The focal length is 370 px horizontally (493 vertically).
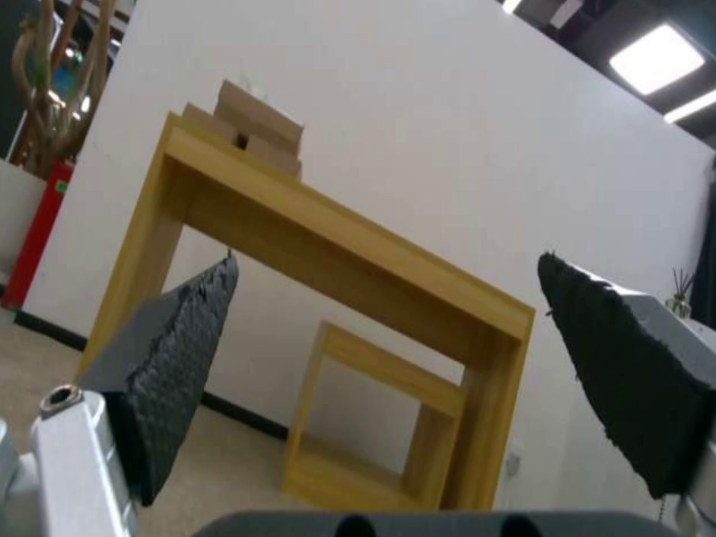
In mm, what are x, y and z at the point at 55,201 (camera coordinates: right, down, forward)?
(-1475, -246, 1796)

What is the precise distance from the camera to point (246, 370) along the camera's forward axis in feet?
5.837

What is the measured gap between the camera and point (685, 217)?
2282mm

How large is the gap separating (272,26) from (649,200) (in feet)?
7.690

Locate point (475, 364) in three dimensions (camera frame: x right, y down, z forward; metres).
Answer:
(0.513, 0.313, 1.592)

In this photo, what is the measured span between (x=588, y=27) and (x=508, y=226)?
350.6cm

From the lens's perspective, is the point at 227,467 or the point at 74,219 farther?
the point at 74,219

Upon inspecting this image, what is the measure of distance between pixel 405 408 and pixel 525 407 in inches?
27.27

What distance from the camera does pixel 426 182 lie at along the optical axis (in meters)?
1.989

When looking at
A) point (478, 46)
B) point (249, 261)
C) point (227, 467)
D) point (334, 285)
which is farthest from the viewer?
point (478, 46)

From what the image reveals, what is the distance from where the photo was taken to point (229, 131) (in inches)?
49.37

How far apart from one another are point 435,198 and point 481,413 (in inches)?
35.45

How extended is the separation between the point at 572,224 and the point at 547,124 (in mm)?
462

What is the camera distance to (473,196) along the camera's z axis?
2033 millimetres

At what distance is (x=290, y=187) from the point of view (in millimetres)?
1242

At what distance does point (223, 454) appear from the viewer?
1365 mm

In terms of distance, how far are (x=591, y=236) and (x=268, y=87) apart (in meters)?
1.930

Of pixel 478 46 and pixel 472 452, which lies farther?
pixel 478 46

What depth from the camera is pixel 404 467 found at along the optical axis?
5.736ft

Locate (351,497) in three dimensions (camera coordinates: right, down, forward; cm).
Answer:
(-2.4, 62.9, 134.6)

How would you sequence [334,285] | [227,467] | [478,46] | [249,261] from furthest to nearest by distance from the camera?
[478,46], [249,261], [334,285], [227,467]

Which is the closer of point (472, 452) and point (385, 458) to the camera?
point (472, 452)

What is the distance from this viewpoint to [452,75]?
204.2 centimetres
